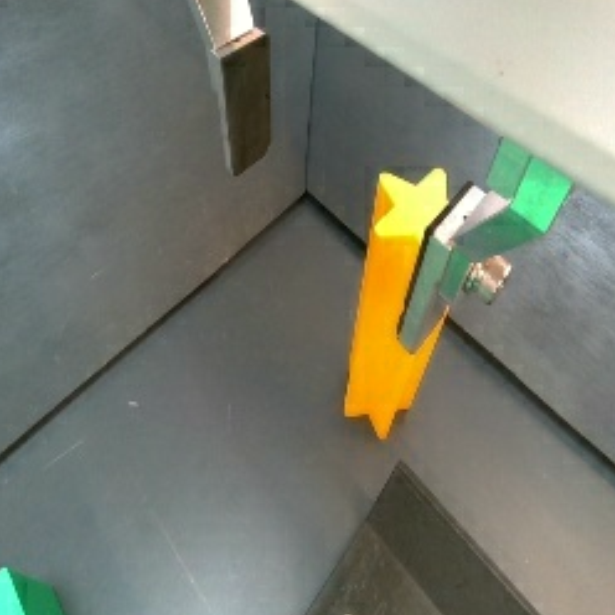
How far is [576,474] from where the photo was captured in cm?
28.9

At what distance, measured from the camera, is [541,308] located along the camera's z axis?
305 mm

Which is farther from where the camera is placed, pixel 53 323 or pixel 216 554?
pixel 53 323

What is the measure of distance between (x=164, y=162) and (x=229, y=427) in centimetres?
17.7

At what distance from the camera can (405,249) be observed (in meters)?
0.190

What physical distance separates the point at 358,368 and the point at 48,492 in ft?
0.757

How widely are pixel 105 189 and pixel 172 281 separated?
7.6 cm

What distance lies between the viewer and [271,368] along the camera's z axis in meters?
0.323

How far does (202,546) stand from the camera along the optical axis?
259mm

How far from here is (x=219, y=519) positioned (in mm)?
267

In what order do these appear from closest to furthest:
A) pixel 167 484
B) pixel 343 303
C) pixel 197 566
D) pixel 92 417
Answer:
pixel 197 566 → pixel 167 484 → pixel 92 417 → pixel 343 303

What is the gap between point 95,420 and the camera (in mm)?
297

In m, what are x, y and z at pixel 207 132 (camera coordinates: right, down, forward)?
(-0.091, -0.119, 0.349)

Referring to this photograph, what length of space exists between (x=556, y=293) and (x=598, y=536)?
0.130m

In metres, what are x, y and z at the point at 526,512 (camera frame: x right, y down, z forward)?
(0.155, 0.108, 0.276)

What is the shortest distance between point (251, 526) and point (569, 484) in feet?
0.755

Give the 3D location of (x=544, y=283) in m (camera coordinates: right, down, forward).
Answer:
(0.184, -0.014, 0.305)

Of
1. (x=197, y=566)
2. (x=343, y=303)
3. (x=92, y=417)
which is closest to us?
(x=197, y=566)

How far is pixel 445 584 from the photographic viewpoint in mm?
239

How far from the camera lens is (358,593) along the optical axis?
243 millimetres

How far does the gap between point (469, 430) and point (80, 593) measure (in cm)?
28.6

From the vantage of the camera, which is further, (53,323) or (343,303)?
(343,303)
